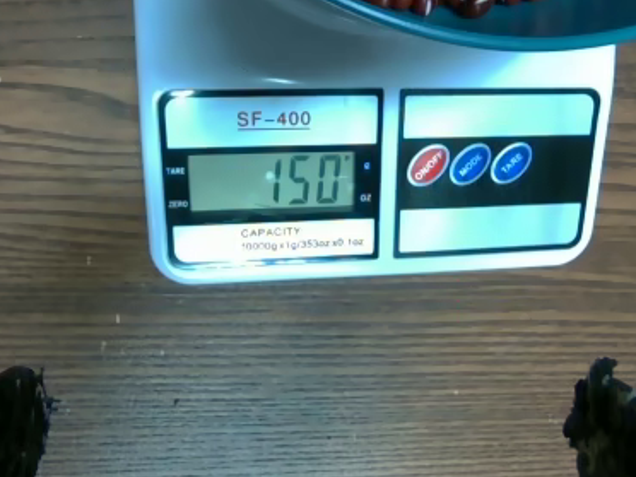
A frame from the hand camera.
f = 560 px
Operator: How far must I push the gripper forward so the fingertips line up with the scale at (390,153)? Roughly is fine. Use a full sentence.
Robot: Moving straight along its axis, the tool tip reaches the level of the scale at (390,153) after 0.10 m.
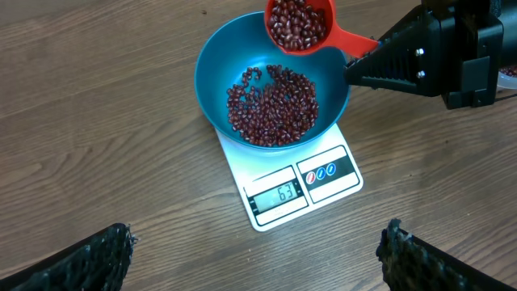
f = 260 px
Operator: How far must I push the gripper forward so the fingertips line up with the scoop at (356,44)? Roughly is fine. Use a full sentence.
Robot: Moving straight along its axis, the tool tip reaches the level of the scoop at (356,44) after 0.18 m.
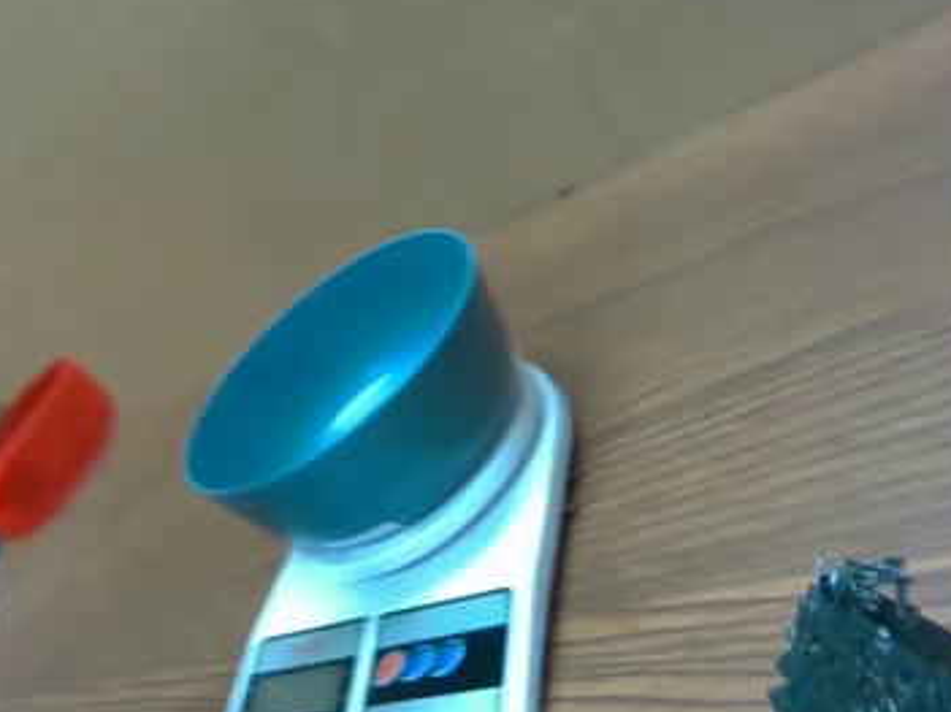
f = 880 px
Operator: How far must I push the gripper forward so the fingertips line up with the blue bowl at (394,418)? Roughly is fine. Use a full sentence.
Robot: Moving straight along its axis, the tool tip reaches the level of the blue bowl at (394,418) after 0.21 m.
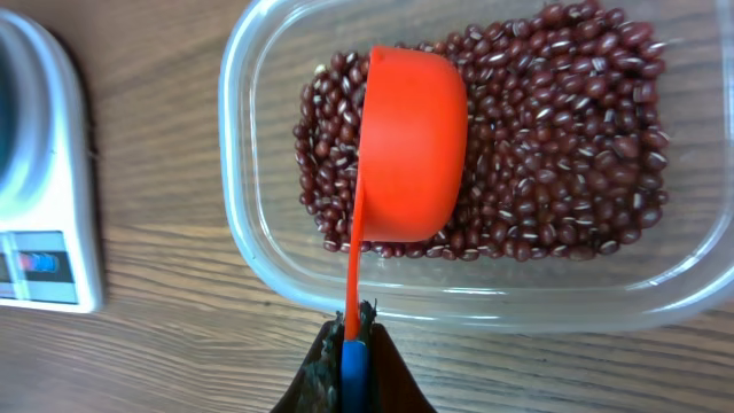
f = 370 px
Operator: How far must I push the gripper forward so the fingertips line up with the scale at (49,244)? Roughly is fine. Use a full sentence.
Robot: Moving straight along its axis, the tool tip reaches the level of the scale at (49,244) after 0.16 m.
